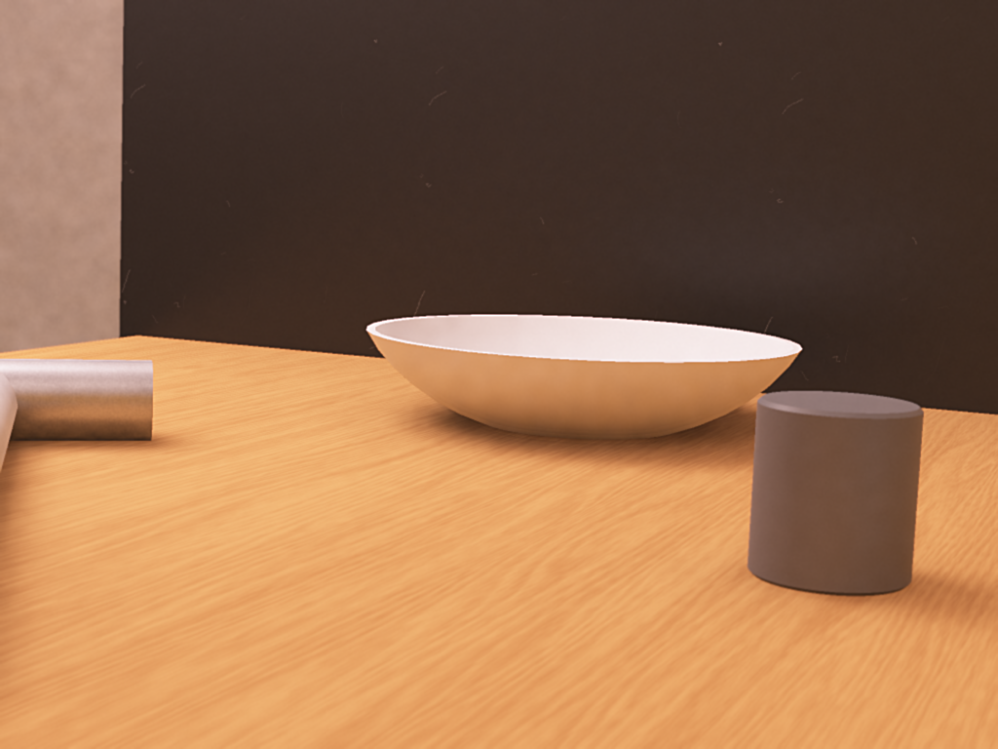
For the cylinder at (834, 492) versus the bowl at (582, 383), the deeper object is the bowl.
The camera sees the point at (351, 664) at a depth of 12.4 inches.
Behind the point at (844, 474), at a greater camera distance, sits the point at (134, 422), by 6.4 inches.
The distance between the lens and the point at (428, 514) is 17.9 inches.
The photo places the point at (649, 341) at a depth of 27.3 inches.
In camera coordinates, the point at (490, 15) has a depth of 30.5 inches.
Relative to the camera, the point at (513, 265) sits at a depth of 30.9 inches.
